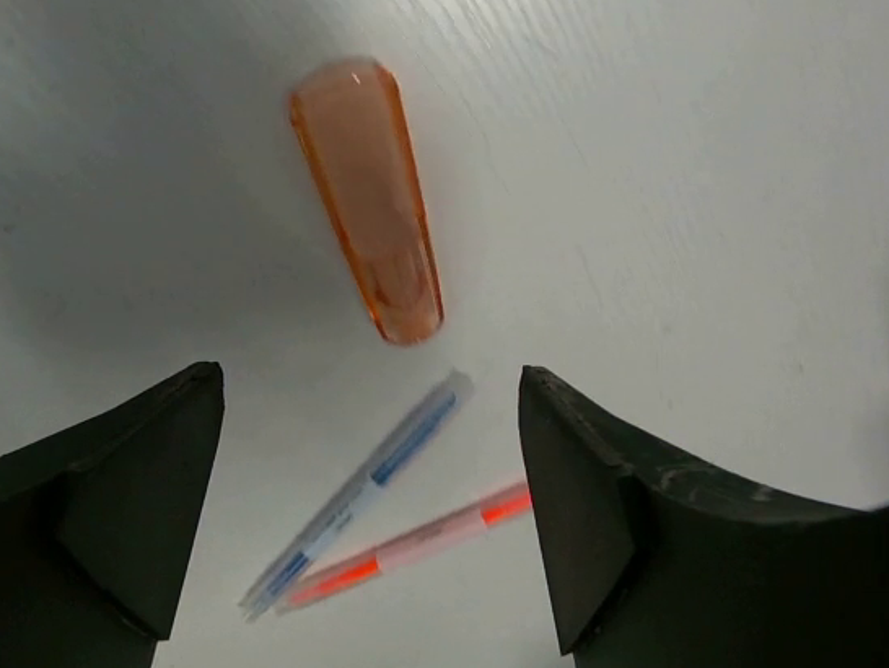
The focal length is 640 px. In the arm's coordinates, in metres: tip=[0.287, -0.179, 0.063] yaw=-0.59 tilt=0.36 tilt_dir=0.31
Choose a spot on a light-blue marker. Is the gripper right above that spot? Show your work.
Light-blue marker: at (425, 421)
Where the gripper would land: (334, 270)
Offset right in the picture: about 0.029 m
Offset up in the picture: about -0.066 m
Picture right, in the arm's axes = (cos(yaw), sin(yaw)) = (cos(-0.59), sin(-0.59)) = (0.831, -0.556)
Picture up, in the arm's axes = (-sin(yaw), cos(yaw)) = (0.556, 0.831)
Move = offset right * picture right + offset up * picture up = 0.029 * (0.831, -0.556) + (-0.066) * (0.556, 0.831) = (-0.013, -0.071) m
New position = tip + move = (0.287, -0.179) + (-0.013, -0.071) = (0.274, -0.250) m
Distance to move = sqrt((-0.013)^2 + (-0.071)^2) = 0.072 m
Lined up (within 0.02 m)? 0.072 >= 0.02, so no
